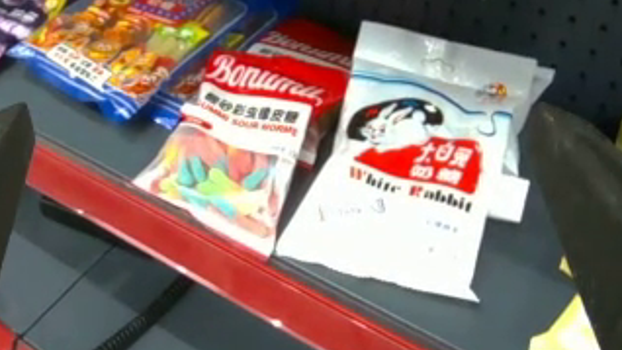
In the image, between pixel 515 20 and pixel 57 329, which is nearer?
pixel 515 20

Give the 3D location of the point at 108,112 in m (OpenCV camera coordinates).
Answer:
(-0.171, -0.053, 0.527)

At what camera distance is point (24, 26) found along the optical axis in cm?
62.1

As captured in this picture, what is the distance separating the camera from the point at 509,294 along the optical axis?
1.487 ft

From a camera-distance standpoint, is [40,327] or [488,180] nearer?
[488,180]

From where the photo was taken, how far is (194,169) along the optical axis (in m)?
0.490

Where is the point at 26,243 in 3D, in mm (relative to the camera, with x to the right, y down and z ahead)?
(-420, 102, 915)

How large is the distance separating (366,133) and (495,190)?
9.7 centimetres

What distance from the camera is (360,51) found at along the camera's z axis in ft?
1.777

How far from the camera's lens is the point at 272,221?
1.513ft

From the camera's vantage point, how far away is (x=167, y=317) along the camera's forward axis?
851mm

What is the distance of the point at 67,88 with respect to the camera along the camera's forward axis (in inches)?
21.38

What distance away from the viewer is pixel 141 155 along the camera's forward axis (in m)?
0.522

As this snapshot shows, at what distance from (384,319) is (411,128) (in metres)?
0.141

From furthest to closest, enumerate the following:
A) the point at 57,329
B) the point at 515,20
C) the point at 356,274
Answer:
the point at 57,329
the point at 515,20
the point at 356,274

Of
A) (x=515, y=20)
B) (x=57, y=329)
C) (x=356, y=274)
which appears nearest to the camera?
(x=356, y=274)

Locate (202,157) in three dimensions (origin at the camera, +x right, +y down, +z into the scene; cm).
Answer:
(-8.4, -1.4, 49.4)

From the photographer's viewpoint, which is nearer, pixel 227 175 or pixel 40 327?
pixel 227 175

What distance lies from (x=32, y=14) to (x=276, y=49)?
0.262 meters

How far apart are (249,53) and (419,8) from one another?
17.2cm

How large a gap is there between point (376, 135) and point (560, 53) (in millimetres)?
208

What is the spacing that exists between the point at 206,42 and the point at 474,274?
1.007 ft

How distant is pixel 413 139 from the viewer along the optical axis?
1.579 feet
